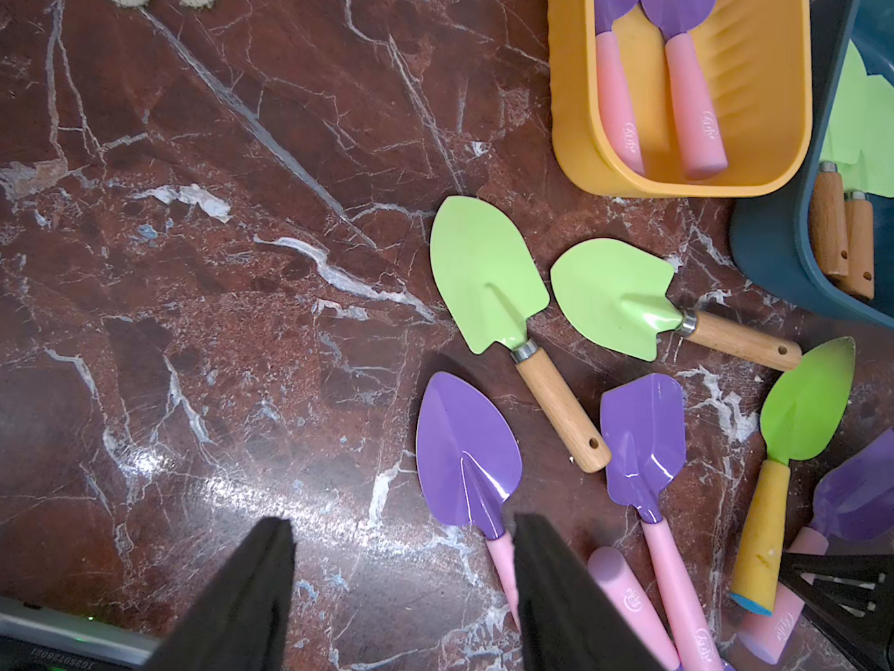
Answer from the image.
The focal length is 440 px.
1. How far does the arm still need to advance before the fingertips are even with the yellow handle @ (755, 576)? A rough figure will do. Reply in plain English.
Projected onto the approach axis, the distance from the fingertips to the yellow handle @ (755, 576) comes to 13 centimetres.
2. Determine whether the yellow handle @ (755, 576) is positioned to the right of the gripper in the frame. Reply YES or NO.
YES.
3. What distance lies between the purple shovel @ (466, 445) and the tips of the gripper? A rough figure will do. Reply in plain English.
Straight-line range from the fingertips to the purple shovel @ (466, 445): 21 centimetres.
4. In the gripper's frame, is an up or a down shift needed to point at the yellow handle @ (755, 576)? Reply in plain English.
To aim directly at the yellow handle @ (755, 576), the end effector must shift, in its own frame, down.
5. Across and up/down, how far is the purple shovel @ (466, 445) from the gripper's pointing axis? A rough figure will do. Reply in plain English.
The in-plane displacement from the gripper axis to the purple shovel @ (466, 445) amounts to 4 centimetres right and 13 centimetres down.
